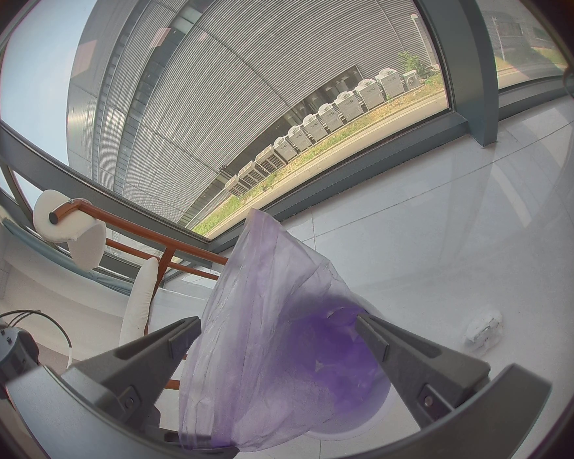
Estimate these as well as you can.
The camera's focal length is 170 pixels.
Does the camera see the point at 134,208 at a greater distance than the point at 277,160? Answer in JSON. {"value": true}
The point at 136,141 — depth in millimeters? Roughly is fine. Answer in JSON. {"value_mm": 465}
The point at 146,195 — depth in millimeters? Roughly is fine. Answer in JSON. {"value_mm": 720}
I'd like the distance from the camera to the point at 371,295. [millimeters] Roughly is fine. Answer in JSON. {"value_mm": 392}
